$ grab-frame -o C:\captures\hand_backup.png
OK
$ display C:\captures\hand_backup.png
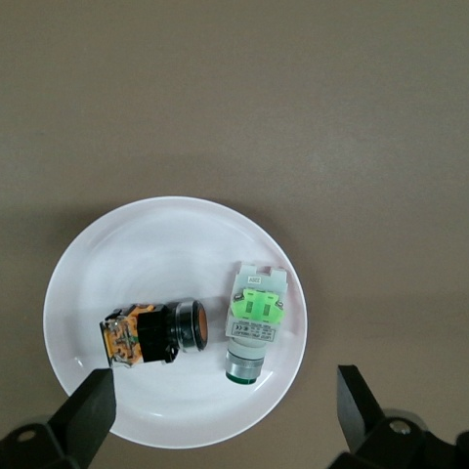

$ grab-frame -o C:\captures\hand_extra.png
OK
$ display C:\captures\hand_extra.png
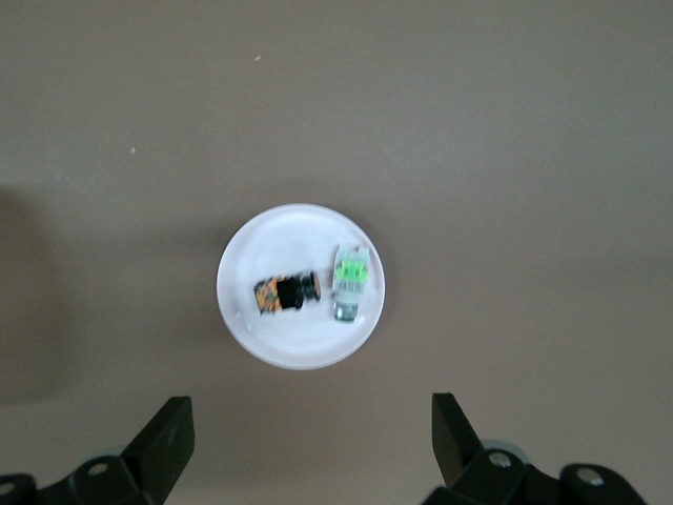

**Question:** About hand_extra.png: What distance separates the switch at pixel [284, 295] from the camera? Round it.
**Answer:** 0.43m.

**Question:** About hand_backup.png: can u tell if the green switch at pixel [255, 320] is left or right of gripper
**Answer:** Right.

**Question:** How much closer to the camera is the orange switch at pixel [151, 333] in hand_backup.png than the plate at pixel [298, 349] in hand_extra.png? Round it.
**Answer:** 0.22m.

